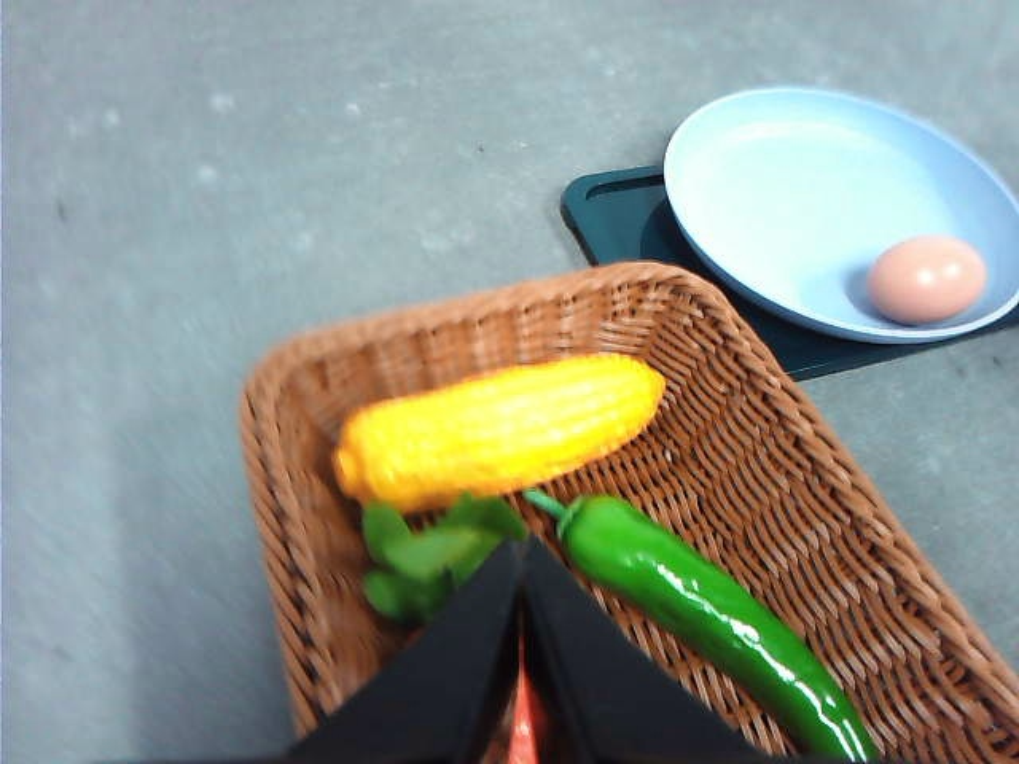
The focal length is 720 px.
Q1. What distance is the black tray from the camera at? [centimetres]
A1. 42.6

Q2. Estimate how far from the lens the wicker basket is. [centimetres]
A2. 29.0

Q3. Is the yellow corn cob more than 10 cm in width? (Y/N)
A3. N

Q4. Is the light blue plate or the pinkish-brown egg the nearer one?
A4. pinkish-brown egg

